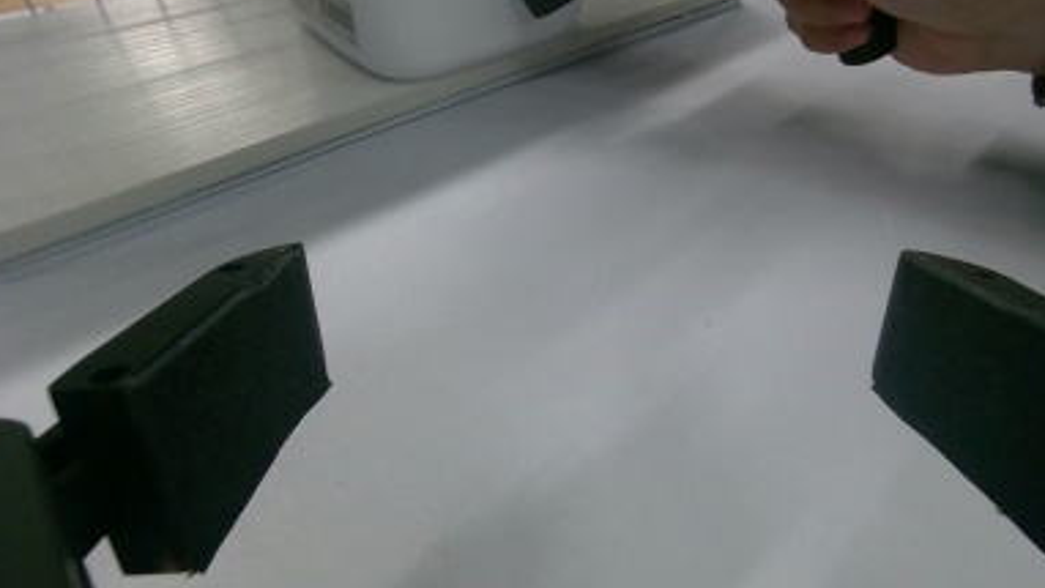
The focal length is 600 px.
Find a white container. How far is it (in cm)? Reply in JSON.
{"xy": [422, 15], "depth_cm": 22.3}
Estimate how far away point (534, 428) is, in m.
0.162
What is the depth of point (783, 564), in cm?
14.1
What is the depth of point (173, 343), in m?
0.064
